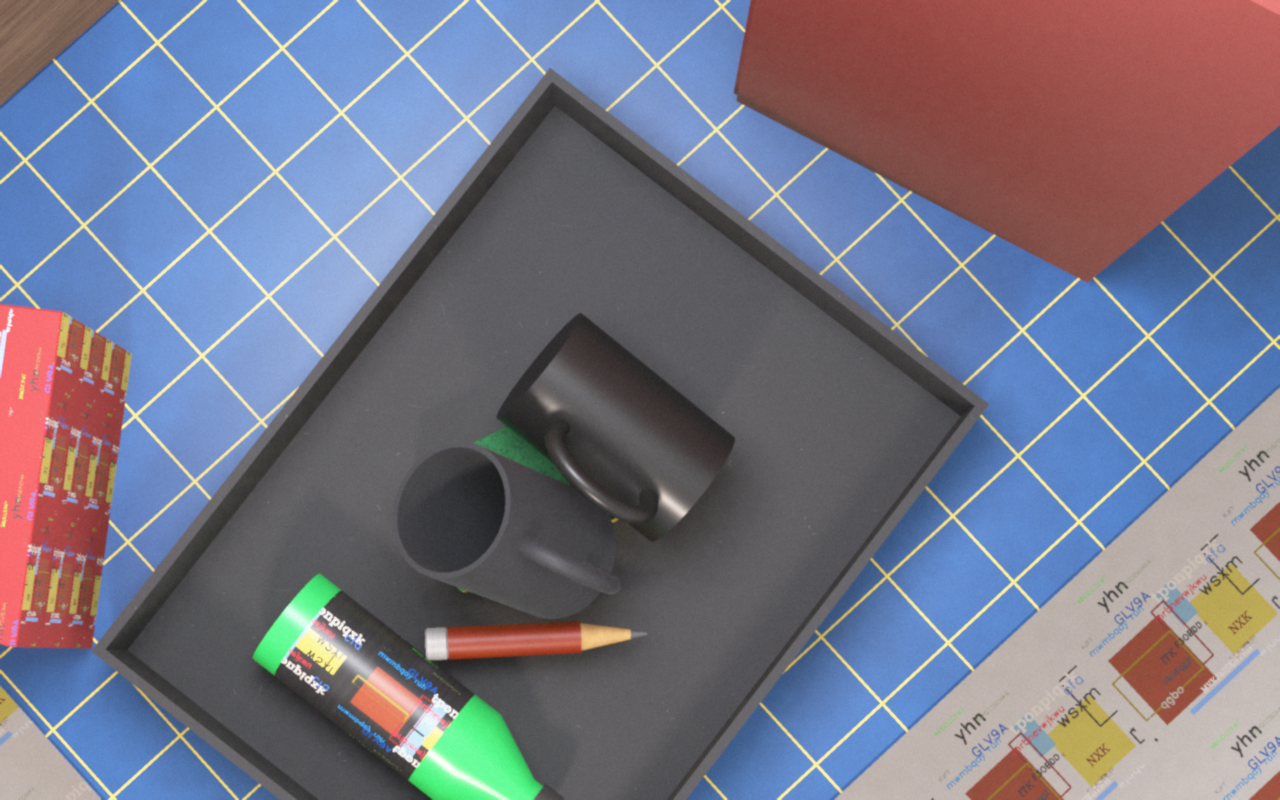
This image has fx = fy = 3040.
**Does the spot at pixel (337, 507) sit beyond the 0.7 metres mark from the camera?
a. No b. Yes**
b

**Does the spot at pixel (672, 0) sit beyond the 4 metres mark from the camera?
a. Yes b. No**
b

**Does the mug at (533, 541) sit beyond the 1 metre mark from the camera?
a. Yes b. No**
a

**Does the spot at pixel (276, 386) sit beyond the 3 metres mark from the camera?
a. Yes b. No**
b

**Does the spot at pixel (182, 621) sit beyond the 1 metre mark from the camera?
a. No b. Yes**
b

**Does the marker at (520, 639) sit beyond the 3 metres mark from the camera?
a. Yes b. No**
b

**How much is the distance from the marker at (520, 639) to the mug at (533, 541)?
a. 0.07 metres b. 0.12 metres**
b

